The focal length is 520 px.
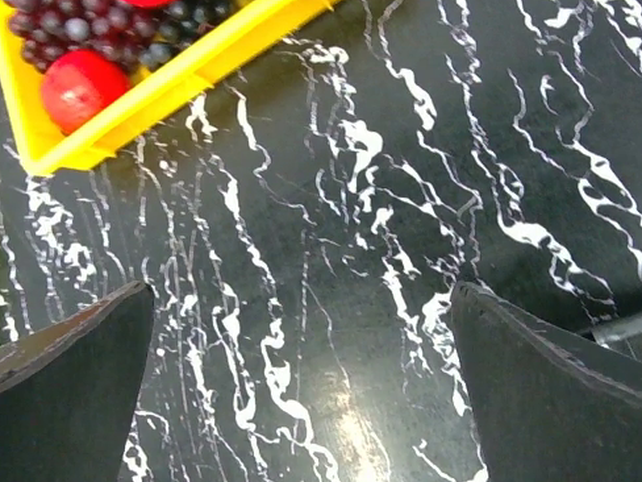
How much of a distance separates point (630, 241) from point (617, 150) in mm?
60

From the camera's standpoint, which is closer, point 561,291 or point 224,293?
point 561,291

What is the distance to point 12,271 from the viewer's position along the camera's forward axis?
54.9cm

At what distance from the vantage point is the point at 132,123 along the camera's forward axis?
0.461 metres

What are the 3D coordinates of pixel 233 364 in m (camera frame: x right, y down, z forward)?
(-0.074, 0.104, 0.436)

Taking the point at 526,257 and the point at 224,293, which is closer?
the point at 526,257

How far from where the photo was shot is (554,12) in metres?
0.358

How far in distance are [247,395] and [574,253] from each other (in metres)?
0.271

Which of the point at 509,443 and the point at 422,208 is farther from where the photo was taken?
the point at 422,208

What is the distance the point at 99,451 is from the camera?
0.110 metres

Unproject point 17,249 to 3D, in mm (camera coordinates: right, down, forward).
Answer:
(-329, 9, 548)

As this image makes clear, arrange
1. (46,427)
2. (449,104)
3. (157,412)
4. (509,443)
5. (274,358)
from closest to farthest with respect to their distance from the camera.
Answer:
1. (46,427)
2. (509,443)
3. (449,104)
4. (274,358)
5. (157,412)

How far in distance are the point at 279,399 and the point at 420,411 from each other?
114mm

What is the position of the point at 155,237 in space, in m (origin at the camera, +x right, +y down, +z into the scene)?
(-0.154, -0.003, 0.477)

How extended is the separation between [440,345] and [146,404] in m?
0.272

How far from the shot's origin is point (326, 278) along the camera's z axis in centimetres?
40.9

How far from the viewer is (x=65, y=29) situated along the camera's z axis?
0.452 meters

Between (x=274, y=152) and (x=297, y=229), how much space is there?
0.071m

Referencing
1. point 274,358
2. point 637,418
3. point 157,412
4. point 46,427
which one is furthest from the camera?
point 157,412

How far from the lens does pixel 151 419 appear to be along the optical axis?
0.463 meters

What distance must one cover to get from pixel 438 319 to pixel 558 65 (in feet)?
0.641

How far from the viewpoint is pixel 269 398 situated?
16.57 inches

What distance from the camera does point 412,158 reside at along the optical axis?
1.278 feet
